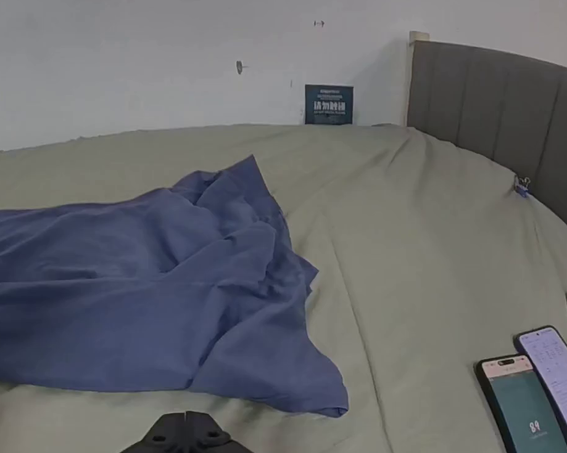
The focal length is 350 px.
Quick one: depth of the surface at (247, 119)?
approx. 119.6 cm
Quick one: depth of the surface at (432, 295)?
approx. 39.8 cm
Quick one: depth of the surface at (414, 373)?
approx. 30.3 cm
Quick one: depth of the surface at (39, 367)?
approx. 23.3 cm
